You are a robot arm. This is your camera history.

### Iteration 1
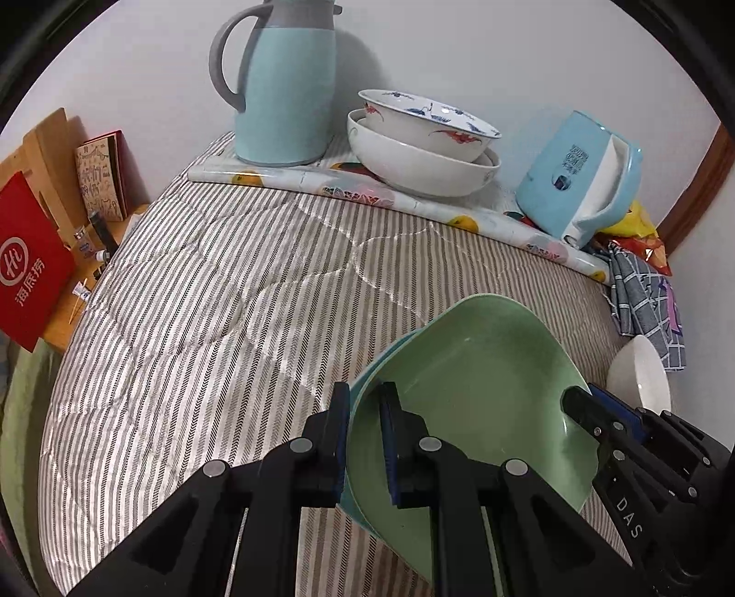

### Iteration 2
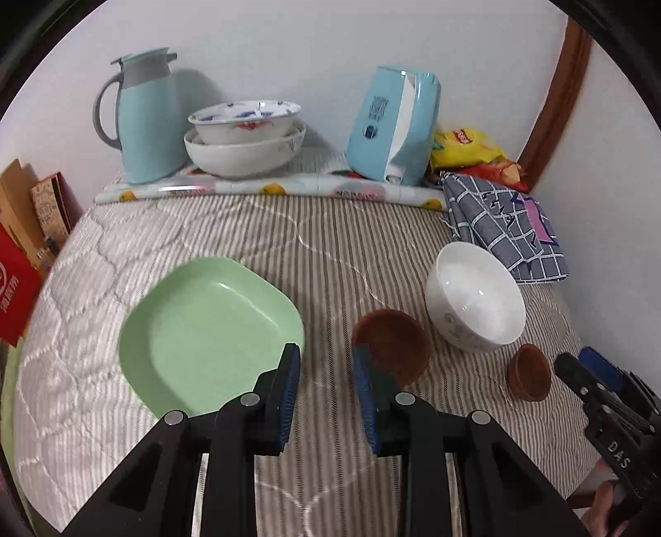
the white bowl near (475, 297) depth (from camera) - 258 millimetres
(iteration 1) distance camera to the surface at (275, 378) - 182 millimetres
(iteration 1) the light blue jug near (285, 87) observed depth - 219 millimetres
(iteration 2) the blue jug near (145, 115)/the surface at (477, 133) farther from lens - the surface at (477, 133)
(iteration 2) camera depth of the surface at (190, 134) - 312 millimetres
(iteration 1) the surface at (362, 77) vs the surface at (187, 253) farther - the surface at (362, 77)
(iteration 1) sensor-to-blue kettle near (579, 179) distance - 258 millimetres
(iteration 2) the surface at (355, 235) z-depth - 316 millimetres
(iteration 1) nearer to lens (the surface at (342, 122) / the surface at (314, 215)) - the surface at (314, 215)
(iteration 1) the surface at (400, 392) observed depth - 132 millimetres
